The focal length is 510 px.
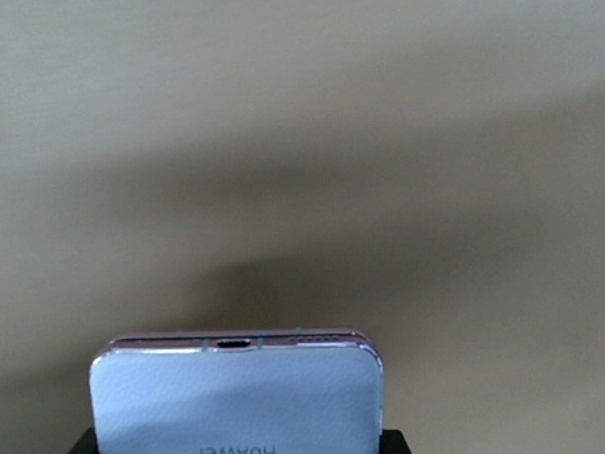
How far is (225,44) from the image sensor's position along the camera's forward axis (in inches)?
8.70

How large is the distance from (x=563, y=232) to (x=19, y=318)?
0.929ft

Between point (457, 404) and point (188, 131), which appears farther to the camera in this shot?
point (457, 404)

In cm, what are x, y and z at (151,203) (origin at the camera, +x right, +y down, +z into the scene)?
(-6.7, -1.0, 22.5)

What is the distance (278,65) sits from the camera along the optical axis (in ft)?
0.751

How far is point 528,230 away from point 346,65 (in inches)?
5.39

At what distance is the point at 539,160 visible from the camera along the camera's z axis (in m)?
0.278

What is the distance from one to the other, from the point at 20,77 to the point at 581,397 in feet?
1.166

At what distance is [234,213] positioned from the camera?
237 mm

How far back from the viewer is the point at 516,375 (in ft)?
1.003

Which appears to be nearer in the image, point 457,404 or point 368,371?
point 368,371

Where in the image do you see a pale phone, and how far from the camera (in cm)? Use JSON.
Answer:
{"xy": [238, 440], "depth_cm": 12.7}

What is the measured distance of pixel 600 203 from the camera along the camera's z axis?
295 millimetres

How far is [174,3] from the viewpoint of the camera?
212 mm

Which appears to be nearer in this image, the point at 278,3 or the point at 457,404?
the point at 278,3

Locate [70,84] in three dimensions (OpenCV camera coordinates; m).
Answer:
(-0.095, -0.058, 0.207)

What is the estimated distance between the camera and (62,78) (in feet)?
0.674

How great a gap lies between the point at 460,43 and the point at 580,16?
0.221 feet
